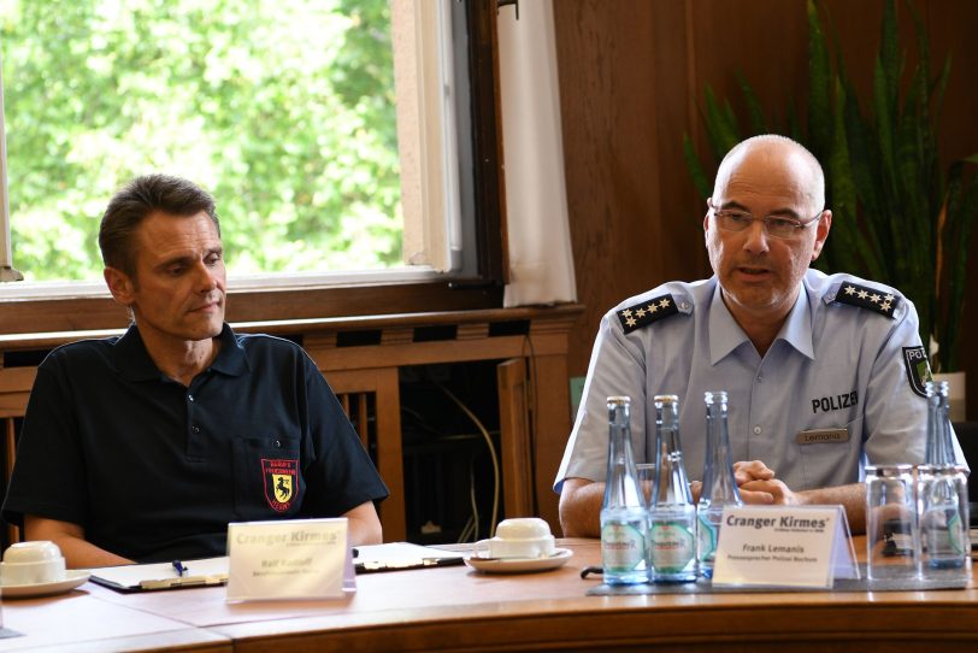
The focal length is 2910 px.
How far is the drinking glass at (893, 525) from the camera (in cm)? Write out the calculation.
Edges: (891, 465), (894, 585)
Physical size ≈ 13.3 cm
Size in the image = sqrt((894 - 891)^2 + (585 - 465)^2) = 120 px
Depth = focal length * physical size / size in the image = 2910 * 13.3 / 120 = 322.5 cm
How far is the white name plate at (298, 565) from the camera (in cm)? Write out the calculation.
Edges: (227, 562), (352, 557)
Physical size ≈ 14.1 cm
Size in the image = sqrt((352 - 227)^2 + (562 - 557)^2) = 125 px
Depth = focal length * physical size / size in the image = 2910 * 14.1 / 125 = 328.2 cm
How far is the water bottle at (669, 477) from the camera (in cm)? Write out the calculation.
Edges: (668, 394), (674, 582)
Physical size ≈ 21.1 cm
Size in the image = sqrt((674 - 668)^2 + (582 - 394)^2) = 188 px
Depth = focal length * physical size / size in the image = 2910 * 21.1 / 188 = 326.6 cm
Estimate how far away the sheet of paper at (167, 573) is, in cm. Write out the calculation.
Edges: (91, 581), (228, 568)
Physical size ≈ 16.7 cm
Size in the image = sqrt((228 - 91)^2 + (581 - 568)^2) = 138 px
Depth = focal length * physical size / size in the image = 2910 * 16.7 / 138 = 352.2 cm
